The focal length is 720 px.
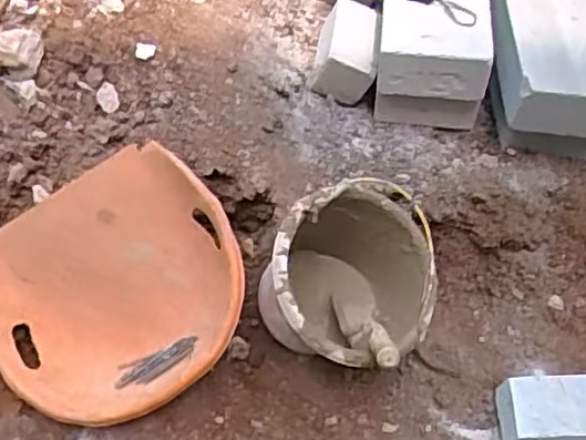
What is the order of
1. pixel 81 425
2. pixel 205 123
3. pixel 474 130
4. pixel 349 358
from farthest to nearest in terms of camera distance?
pixel 474 130 → pixel 205 123 → pixel 81 425 → pixel 349 358

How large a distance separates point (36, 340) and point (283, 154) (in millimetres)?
561

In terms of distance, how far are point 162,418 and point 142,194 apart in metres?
0.394

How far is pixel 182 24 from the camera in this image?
1.386 meters

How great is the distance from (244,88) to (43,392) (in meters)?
0.647

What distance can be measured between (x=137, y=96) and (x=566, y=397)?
925mm

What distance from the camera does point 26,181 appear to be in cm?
128.6

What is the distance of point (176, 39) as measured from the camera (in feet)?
4.498

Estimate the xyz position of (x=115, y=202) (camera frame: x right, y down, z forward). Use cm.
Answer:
(-31.7, -3.2, 128.1)

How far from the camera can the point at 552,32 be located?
1.329 meters

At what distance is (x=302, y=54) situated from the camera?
5.003 feet

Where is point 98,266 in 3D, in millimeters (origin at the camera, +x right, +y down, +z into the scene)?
(-352, 84, 1297)

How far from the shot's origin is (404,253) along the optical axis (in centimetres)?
125.4

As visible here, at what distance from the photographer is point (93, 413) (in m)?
1.191

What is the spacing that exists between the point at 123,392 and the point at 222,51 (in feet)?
2.134

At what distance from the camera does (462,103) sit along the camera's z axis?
4.649 feet

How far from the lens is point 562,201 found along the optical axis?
4.683 feet

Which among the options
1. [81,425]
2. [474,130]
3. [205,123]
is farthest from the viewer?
[474,130]

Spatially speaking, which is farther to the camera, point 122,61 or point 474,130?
point 474,130

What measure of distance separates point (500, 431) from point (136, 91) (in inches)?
35.50

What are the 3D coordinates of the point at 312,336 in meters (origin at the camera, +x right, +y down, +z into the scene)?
(0.030, 0.176, 1.087)

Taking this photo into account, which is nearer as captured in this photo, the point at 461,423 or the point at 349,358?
the point at 349,358

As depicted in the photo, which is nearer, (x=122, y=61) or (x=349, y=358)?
(x=349, y=358)
